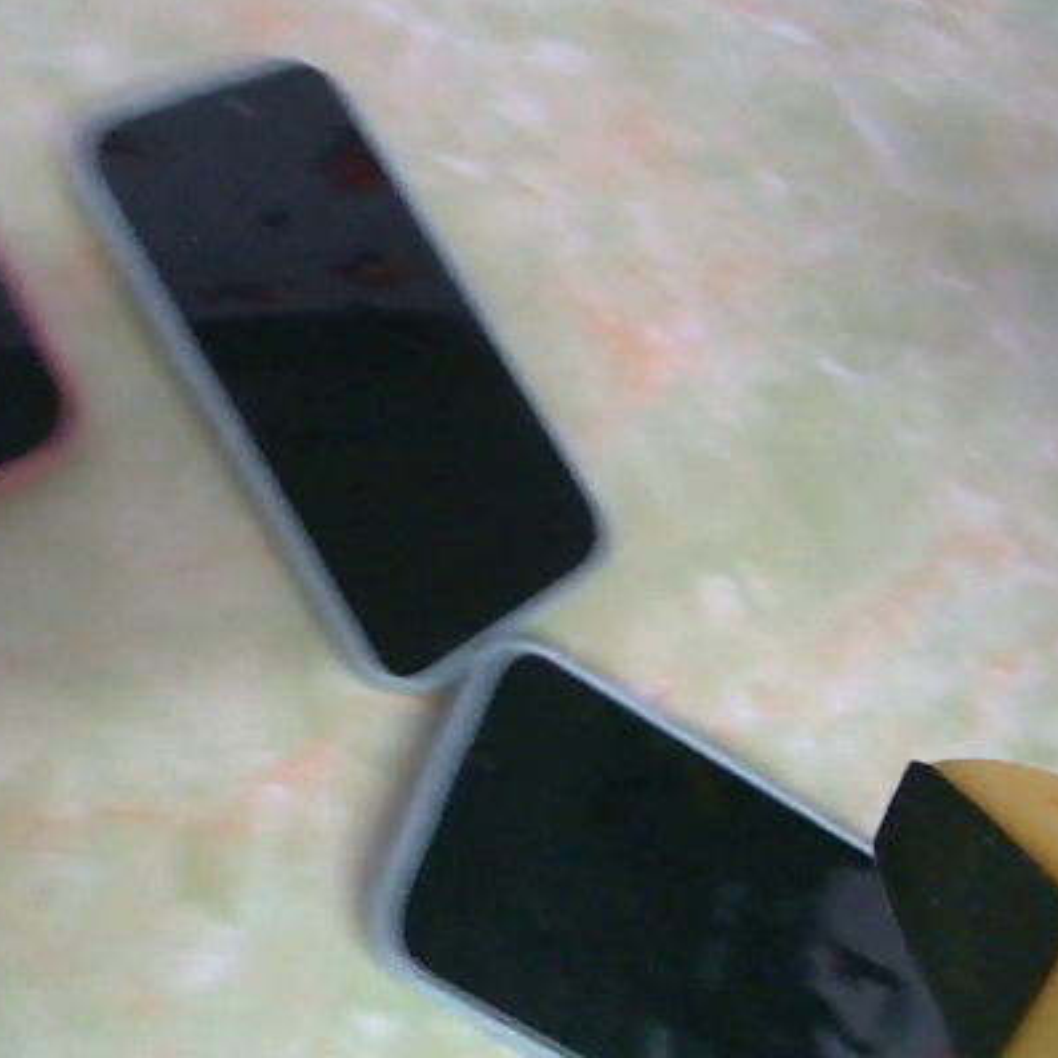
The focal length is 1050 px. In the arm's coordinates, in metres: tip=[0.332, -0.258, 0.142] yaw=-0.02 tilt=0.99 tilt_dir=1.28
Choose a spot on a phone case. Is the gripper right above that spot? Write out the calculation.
Phone case: at (190, 83)
Going straight down, the gripper lands at: (155, 821)
Offset right in the picture ≈ -0.011 m (measured in the arm's xy plane; from this camera angle, the point appears right of the landing spot)
Offset up in the picture ≈ 0.167 m
Picture right, in the arm's axes = (cos(yaw), sin(yaw)) = (cos(-0.02), sin(-0.02)) = (1.000, -0.020)
Picture up, in the arm's axes = (-sin(yaw), cos(yaw)) = (0.020, 1.000)
Move = offset right × picture right + offset up × picture up = -0.011 × (1.000, -0.020) + 0.167 × (0.020, 1.000) = (-0.008, 0.167) m
Target = tip + move = (0.332, -0.258) + (-0.008, 0.167) = (0.324, -0.091) m
Length of the move = √((-0.008)² + 0.167²) = 0.167 m
Lined up (within 0.02 m)? 0.167 ≥ 0.02, so no
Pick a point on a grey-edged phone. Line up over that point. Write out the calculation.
Grey-edged phone: at (598, 886)
Going straight down, the gripper lands at: (155, 821)
Offset right in the picture ≈ 0.090 m
Offset up in the picture ≈ -0.010 m
Picture right, in the arm's axes = (cos(yaw), sin(yaw)) = (cos(-0.02), sin(-0.02)) = (1.000, -0.020)
Picture up, in the arm's axes = (-sin(yaw), cos(yaw)) = (0.020, 1.000)
Move = offset right × picture right + offset up × picture up = 0.090 × (1.000, -0.020) + (-0.010) × (0.020, 1.000) = (0.090, -0.012) m
Target = tip + move = (0.332, -0.258) + (0.090, -0.012) = (0.422, -0.270) m
Length of the move = √(0.090² + (-0.012)²) = 0.091 m
Already lined up (within 0.02 m)? 0.091 ≥ 0.02, so no
